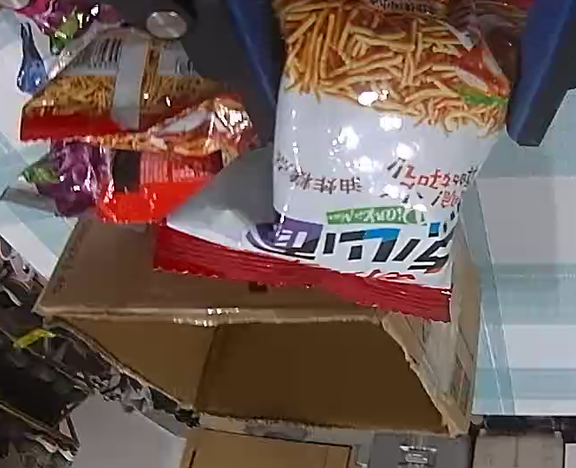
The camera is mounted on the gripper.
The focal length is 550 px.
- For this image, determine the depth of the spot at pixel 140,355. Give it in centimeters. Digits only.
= 43.3
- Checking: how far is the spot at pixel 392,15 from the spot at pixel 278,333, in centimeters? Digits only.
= 41.2
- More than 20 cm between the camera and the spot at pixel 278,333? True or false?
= True.
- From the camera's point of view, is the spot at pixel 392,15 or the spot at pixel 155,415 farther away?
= spot at pixel 155,415
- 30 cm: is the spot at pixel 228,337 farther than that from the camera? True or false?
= True.
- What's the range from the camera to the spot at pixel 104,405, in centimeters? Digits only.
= 301.6
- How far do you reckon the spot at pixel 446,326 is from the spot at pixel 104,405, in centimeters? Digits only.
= 310.2
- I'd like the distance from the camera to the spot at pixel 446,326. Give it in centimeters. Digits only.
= 32.2
